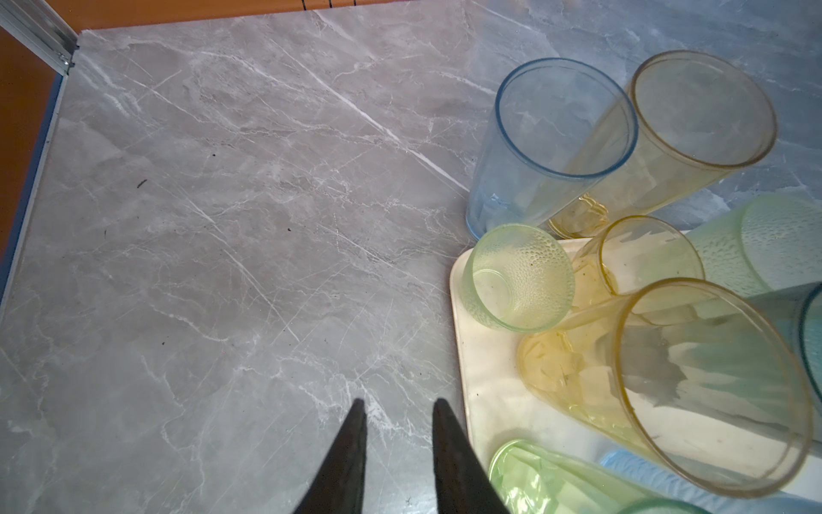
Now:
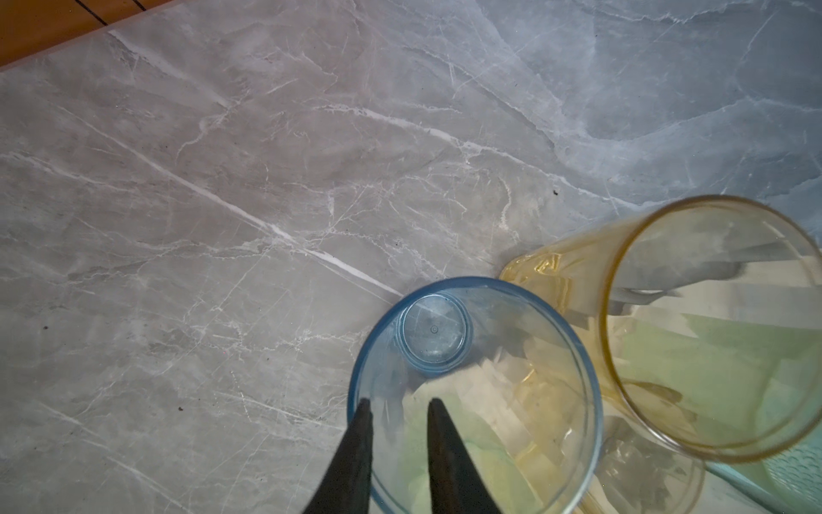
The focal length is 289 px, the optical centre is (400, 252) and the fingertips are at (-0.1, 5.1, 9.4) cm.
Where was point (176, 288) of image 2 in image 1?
[311, 152]
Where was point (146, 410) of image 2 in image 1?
[263, 224]
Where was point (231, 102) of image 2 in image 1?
[378, 58]
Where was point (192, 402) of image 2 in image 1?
[298, 227]
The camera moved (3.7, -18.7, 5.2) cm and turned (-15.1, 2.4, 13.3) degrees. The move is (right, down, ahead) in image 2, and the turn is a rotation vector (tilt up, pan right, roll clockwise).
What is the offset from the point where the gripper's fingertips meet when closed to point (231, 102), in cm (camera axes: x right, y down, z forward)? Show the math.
Same point in image 1: (378, 58)
Lens distortion: small, but non-square pixels can throw off triangulation
Depth by eye ~ 24.5 cm
Right of the camera ~ -14.3 cm
Down from the camera ~ -11.9 cm
Offset = (right, down, depth) - fingertips = (-14.3, -11.9, 24.5) - (-0.1, 5.1, 9.4) = (-14.2, -17.0, 15.1) cm
Is that point where the fingertips would close? no
